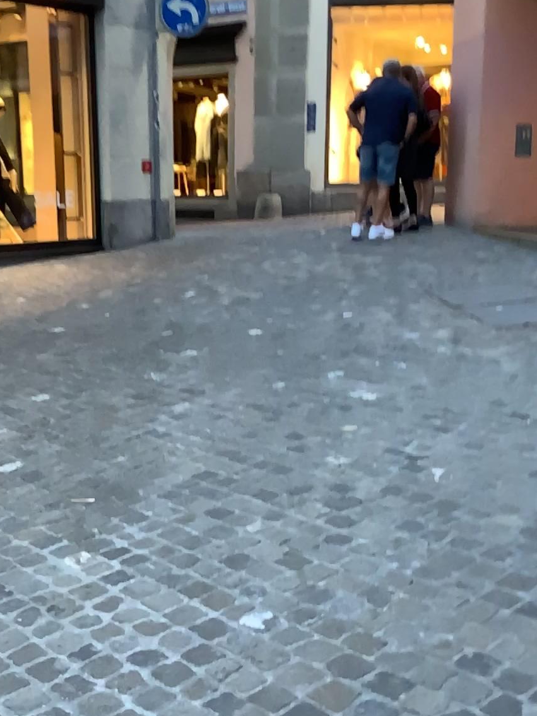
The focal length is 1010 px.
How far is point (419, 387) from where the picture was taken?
15.7 ft

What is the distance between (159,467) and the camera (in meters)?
3.95

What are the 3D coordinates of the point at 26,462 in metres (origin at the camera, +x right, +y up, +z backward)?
(-1.00, -0.44, -4.13)

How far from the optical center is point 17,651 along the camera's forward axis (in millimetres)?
2561

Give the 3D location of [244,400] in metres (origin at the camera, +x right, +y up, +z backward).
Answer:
(-0.12, -0.21, -4.81)

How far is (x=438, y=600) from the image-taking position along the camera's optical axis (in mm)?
2702

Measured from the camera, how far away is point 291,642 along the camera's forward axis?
2.53 meters

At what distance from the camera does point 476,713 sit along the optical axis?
7.14 ft

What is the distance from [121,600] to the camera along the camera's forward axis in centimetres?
283

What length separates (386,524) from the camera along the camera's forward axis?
323 cm

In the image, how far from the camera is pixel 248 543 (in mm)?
3166
